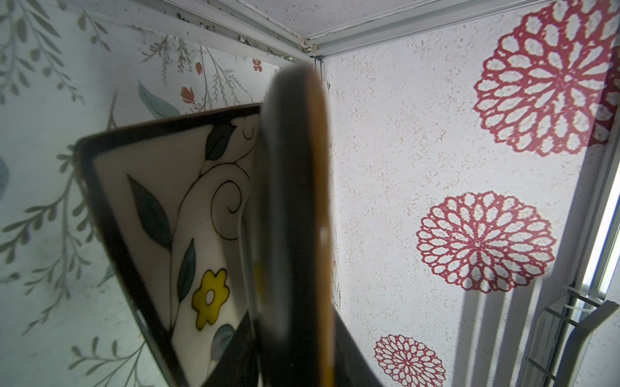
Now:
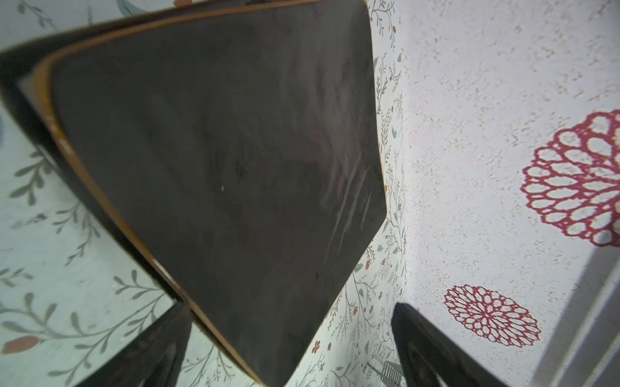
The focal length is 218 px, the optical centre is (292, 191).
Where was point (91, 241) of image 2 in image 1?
[59, 304]
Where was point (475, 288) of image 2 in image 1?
[396, 337]
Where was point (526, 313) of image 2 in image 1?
[434, 355]
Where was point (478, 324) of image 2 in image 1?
[402, 374]
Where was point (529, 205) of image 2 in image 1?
[423, 260]
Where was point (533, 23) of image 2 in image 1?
[408, 139]
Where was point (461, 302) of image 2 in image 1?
[387, 352]
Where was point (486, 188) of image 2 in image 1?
[395, 247]
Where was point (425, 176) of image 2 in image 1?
[352, 236]
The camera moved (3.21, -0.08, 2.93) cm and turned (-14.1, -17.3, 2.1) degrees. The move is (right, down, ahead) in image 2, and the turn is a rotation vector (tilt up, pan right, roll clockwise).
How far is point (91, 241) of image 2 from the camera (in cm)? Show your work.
In image 1: (59, 304)
Lens distortion: small, but non-square pixels can throw off triangulation
Depth ≈ 11.5 cm
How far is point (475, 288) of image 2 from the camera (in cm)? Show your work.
In image 1: (396, 337)
Lens distortion: small, but non-square pixels can throw off triangulation
Depth ≈ 51.2 cm
